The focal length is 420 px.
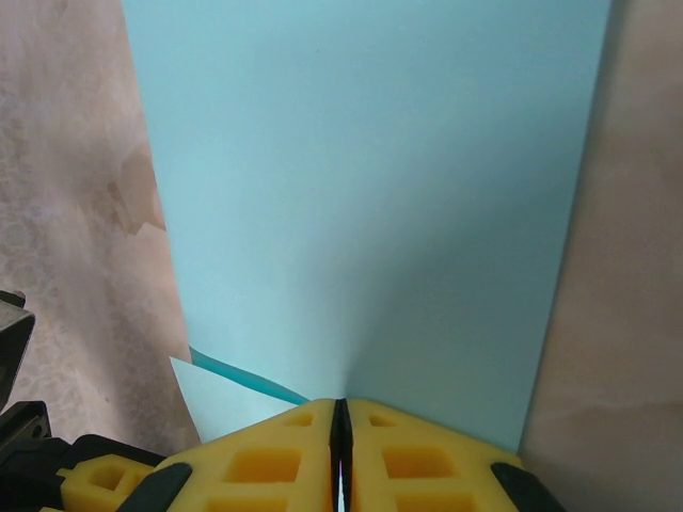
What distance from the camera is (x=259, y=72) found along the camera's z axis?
0.305 ft

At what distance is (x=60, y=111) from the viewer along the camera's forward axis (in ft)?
0.58

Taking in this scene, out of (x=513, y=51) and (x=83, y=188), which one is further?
(x=83, y=188)

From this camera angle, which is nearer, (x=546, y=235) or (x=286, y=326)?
(x=546, y=235)

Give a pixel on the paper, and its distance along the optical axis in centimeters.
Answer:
[364, 191], 8.1 centimeters

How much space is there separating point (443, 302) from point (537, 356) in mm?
17

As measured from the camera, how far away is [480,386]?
0.07m

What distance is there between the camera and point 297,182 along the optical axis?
0.09 m

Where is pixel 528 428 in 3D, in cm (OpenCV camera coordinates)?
(3.0, 2.7, 6.8)

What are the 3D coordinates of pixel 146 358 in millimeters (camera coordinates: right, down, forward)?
(-79, 40, 170)

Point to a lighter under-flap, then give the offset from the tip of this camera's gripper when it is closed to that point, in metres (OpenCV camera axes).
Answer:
(229, 396), offset (-0.036, 0.007, 0.038)

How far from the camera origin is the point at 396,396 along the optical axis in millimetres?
86

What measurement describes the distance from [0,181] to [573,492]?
0.35m

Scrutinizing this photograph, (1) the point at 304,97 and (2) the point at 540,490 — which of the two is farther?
(1) the point at 304,97

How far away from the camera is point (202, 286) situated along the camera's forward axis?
12.8 cm

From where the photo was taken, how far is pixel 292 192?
0.311ft

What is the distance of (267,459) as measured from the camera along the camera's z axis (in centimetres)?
7.0

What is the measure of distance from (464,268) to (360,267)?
24 mm

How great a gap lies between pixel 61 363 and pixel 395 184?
11.08 inches
